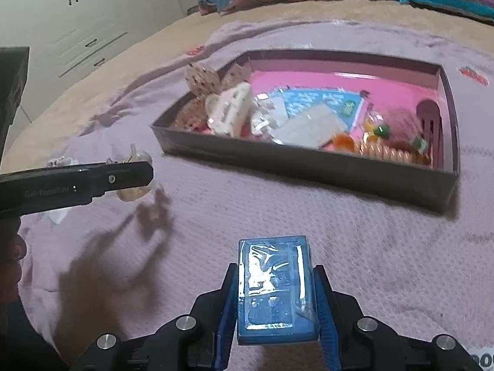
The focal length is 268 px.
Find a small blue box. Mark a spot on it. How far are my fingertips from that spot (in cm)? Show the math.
Where the fingertips would meet: at (278, 280), depth ≈ 12.9 cm
Small blue box: at (276, 291), depth ≈ 9.5 cm
Ahead = object depth − fingertip depth = 9.5 − 12.9 = -3.4 cm
Right of the fingertips ≈ -0.1 cm
Down from the fingertips ≈ -0.5 cm
Total distance = √(ahead² + right² + down²) = √((-3.4)² + (-0.1)² + (-0.5)²) = 3.4 cm
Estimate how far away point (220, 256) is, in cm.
19.0
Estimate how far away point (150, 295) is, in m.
0.177
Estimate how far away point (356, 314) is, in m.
0.081
